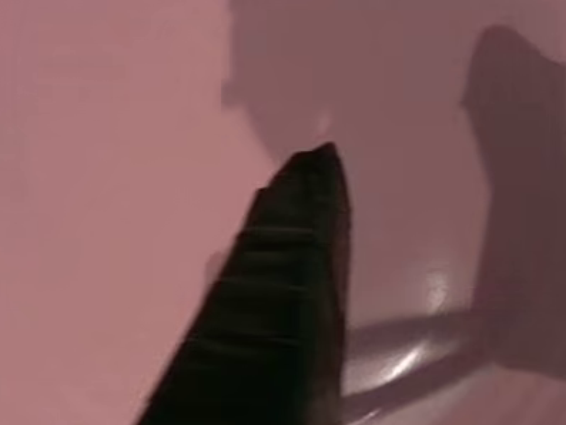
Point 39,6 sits 8.3 in from the camera.
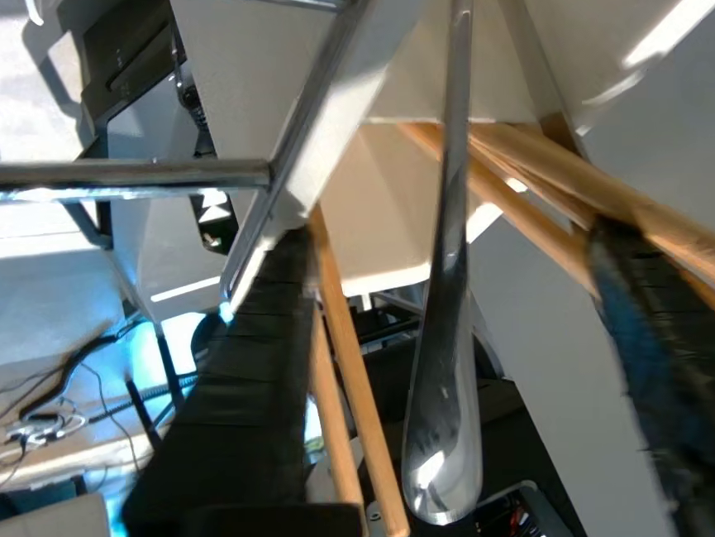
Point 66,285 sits 44.9 in from the camera.
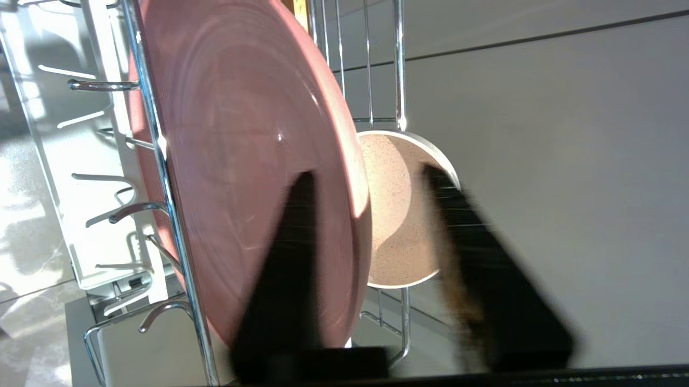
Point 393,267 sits 10.8 in from the camera.
